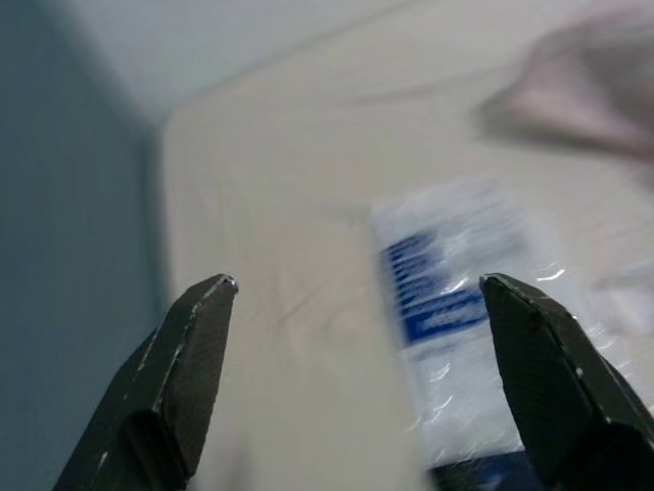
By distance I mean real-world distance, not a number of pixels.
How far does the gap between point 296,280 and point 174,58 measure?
0.52 m

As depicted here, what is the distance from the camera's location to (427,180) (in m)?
0.52

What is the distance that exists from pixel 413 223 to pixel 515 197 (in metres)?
0.12

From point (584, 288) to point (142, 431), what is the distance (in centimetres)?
41.5

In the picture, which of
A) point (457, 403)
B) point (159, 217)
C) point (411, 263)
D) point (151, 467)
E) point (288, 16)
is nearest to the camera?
point (151, 467)

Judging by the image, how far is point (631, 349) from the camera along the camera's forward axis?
13.81 inches

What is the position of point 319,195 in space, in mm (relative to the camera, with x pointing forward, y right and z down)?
(569, -13, -67)

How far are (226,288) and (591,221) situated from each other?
1.428 ft

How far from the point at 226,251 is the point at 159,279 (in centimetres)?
9.4

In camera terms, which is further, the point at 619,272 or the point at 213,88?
the point at 213,88

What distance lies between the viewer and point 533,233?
16.96 inches

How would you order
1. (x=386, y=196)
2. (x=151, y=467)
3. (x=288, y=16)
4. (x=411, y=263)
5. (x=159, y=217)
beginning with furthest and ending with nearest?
(x=288, y=16) → (x=159, y=217) → (x=386, y=196) → (x=411, y=263) → (x=151, y=467)

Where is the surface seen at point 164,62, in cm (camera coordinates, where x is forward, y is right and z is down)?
(75.4, -29.7, -32.9)

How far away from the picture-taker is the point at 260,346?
46.5 cm

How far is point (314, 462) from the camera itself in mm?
381

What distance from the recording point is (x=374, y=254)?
488 mm

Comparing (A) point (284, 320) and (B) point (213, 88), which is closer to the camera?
(A) point (284, 320)

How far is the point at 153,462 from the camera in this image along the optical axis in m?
0.07

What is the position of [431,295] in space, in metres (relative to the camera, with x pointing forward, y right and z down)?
(0.429, 0.105, 0.051)

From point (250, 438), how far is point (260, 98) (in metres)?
0.59

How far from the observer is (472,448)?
1.143 feet

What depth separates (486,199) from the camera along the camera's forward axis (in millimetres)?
473

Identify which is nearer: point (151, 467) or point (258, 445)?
point (151, 467)
